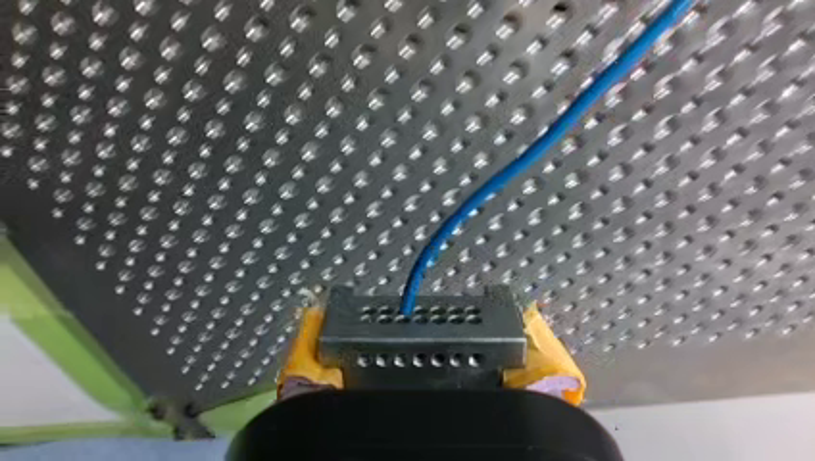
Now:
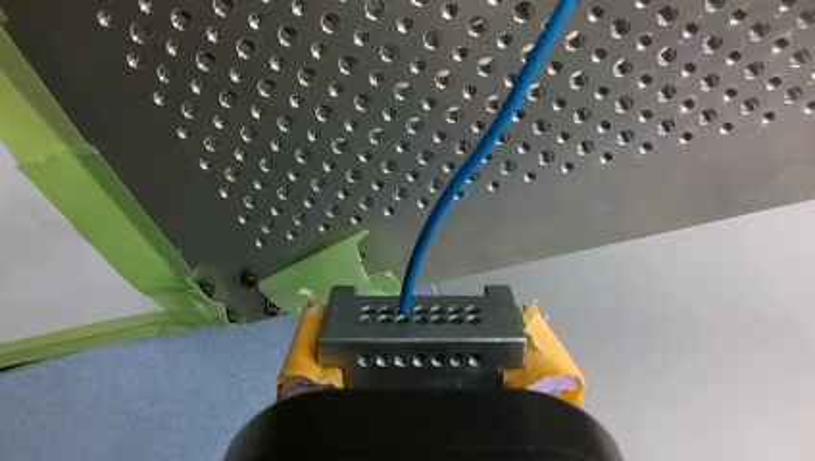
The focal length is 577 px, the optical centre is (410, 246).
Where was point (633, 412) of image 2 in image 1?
out of view
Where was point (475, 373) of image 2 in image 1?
moved
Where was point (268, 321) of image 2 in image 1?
[210, 440]
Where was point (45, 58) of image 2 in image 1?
[37, 256]
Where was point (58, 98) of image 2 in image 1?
[46, 280]
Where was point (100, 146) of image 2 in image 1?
[77, 312]
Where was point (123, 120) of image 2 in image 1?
[95, 298]
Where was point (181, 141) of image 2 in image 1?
[139, 315]
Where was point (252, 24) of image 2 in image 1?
[194, 252]
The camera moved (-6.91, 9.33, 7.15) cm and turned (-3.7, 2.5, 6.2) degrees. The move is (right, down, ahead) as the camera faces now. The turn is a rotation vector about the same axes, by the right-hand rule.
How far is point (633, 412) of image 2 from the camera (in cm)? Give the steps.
Match in image 1: out of view, so can't triangulate
Depth by eye ≈ 56.6 cm
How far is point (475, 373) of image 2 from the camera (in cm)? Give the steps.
Match in image 1: it moved, so can't triangulate
Depth by eye ≈ 11.6 cm
